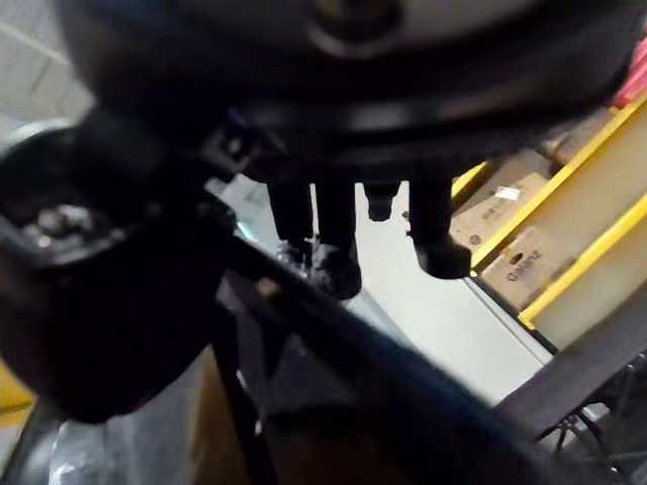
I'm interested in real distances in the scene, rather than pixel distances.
Input: Based on this photo, what's the distance between the spot at pixel (98,32) and the spot at pixel (187,366)? Roughly is fine.
Output: 58 mm.
Input: Please compute the straight-line distance between the spot at pixel (396,174) and the spot at pixel (262,312). Roughly is fine.
Output: 45 mm.
Input: Tell me the distance from the viewpoint to the spot at pixel (422,262). Roughly is fine.
Output: 125 mm.
Input: How far from the camera would you say the spot at pixel (262,312) is? Roughly is fine.
Output: 70 mm.
Input: Estimate the true distance between the spot at pixel (422,262) and the spot at pixel (349,167). Roughly is fine.
Output: 71 mm.
